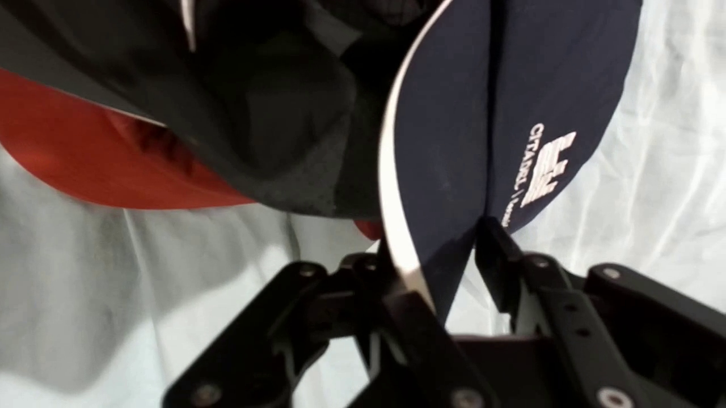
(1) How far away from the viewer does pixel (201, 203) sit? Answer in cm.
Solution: 21.9 cm from the camera.
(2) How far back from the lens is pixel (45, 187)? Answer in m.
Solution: 0.205 m from the camera.
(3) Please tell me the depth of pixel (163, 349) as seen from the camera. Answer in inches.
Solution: Maybe 10.6 in.
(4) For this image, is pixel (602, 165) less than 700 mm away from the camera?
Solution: yes
